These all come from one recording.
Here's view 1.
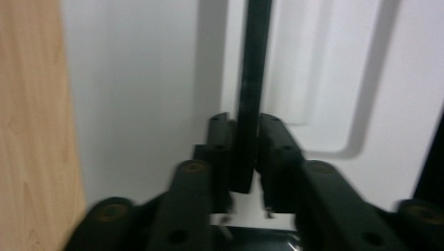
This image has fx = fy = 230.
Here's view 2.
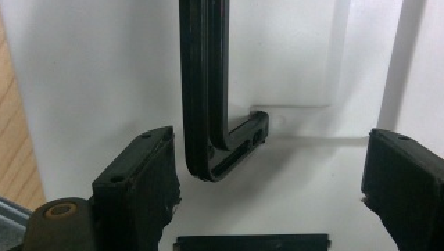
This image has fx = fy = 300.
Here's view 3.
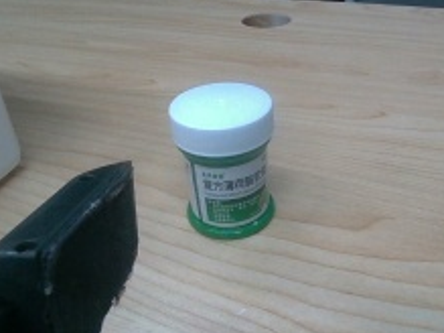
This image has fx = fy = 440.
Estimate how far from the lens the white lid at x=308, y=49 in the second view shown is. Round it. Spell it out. Twelve centimetres
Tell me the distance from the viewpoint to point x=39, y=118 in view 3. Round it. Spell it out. Thirty centimetres
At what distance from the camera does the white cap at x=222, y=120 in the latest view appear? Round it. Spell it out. Sixteen centimetres
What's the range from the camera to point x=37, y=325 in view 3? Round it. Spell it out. Seven centimetres
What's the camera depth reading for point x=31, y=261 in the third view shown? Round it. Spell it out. Six centimetres
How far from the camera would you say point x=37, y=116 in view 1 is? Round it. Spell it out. Twenty-six centimetres
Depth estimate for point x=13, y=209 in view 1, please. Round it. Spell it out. Thirty centimetres
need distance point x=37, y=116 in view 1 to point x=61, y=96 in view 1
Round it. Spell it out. Four centimetres
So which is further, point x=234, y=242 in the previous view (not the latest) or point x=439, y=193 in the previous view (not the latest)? Point x=234, y=242 in the previous view (not the latest)
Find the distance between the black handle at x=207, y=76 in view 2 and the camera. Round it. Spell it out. Eight centimetres
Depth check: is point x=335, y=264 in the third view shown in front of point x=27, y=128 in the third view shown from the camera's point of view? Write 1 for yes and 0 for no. 1
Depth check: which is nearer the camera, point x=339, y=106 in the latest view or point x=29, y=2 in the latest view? Point x=339, y=106 in the latest view
